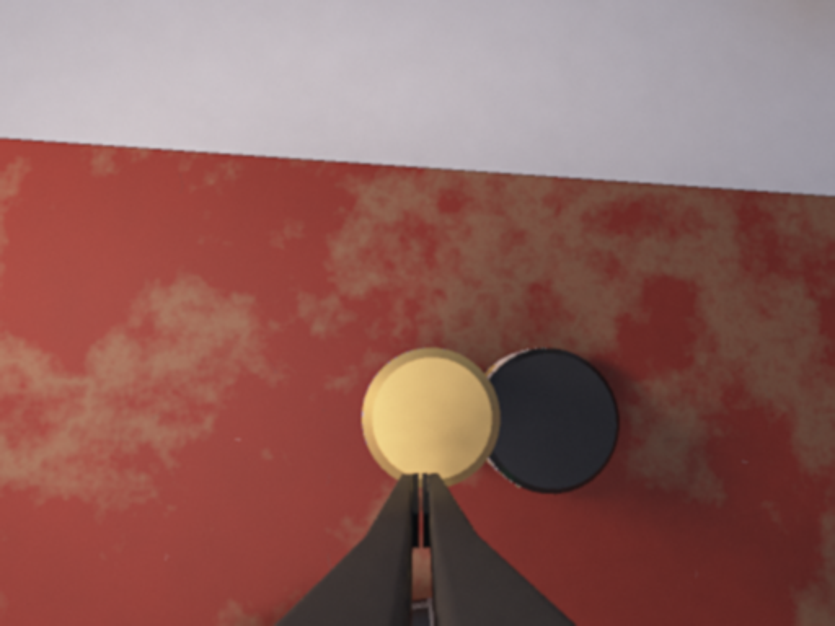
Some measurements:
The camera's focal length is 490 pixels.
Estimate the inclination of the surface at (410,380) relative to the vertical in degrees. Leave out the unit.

90

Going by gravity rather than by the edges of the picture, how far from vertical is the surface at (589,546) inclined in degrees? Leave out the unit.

90

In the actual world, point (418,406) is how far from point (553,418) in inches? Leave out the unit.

5

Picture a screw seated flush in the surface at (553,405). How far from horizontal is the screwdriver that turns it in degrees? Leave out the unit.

90

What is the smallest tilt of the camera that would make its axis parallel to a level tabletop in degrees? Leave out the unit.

81

